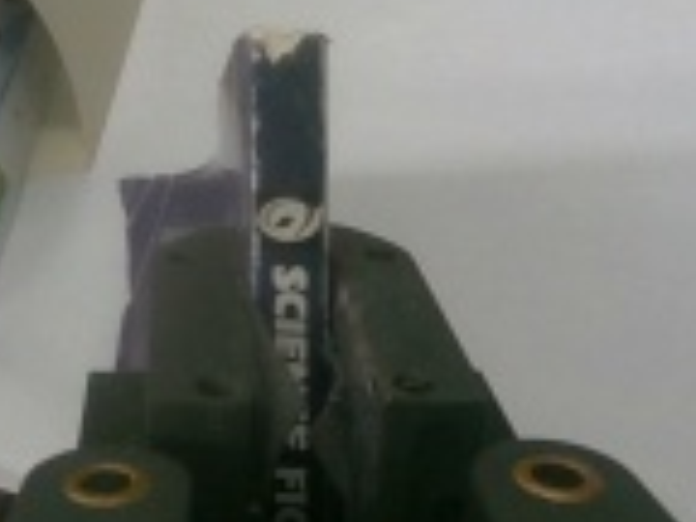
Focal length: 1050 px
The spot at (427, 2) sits 13.5 in from the camera.
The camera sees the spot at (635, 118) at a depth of 11.7 in.
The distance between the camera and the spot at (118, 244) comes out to 13.2 in.
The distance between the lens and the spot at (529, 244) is 11.3 in.
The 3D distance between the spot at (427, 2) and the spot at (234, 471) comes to 11.2 in.
